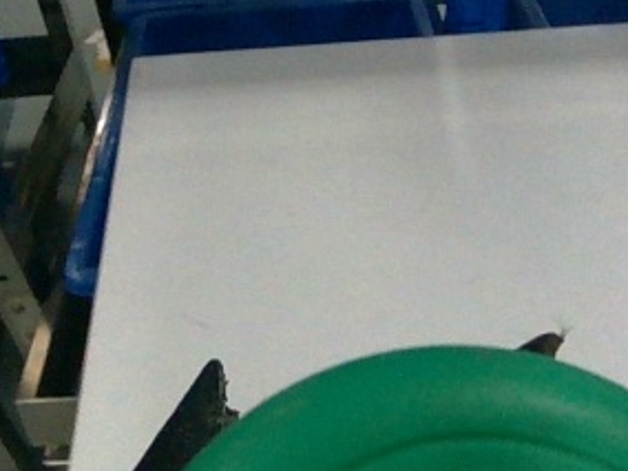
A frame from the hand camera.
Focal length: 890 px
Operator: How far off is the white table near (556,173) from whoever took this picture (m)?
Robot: 0.482m
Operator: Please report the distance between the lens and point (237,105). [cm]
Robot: 52.9cm
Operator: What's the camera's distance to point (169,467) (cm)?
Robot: 9.7cm
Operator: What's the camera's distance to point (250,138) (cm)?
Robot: 51.0cm
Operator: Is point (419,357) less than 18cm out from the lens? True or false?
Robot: true
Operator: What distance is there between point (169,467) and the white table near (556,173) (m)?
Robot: 0.416m
